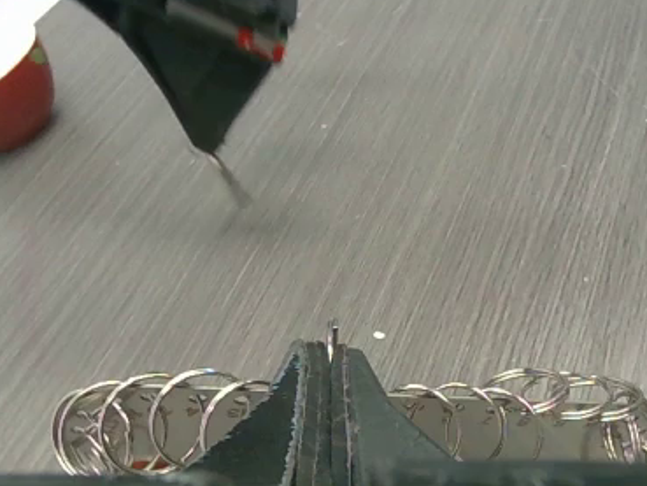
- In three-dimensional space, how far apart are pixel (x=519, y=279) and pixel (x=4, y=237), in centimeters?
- 34 centimeters
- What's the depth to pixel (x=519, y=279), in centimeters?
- 31 centimeters
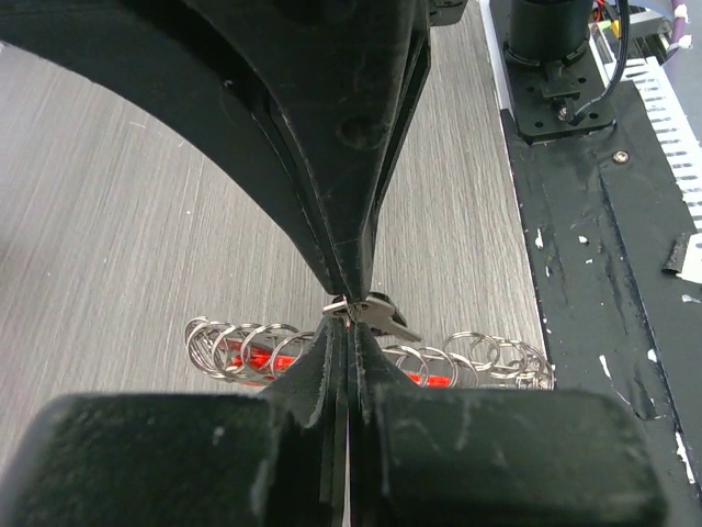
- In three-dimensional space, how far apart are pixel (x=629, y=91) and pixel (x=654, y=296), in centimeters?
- 17 centimeters
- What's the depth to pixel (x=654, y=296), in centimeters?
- 27 centimeters
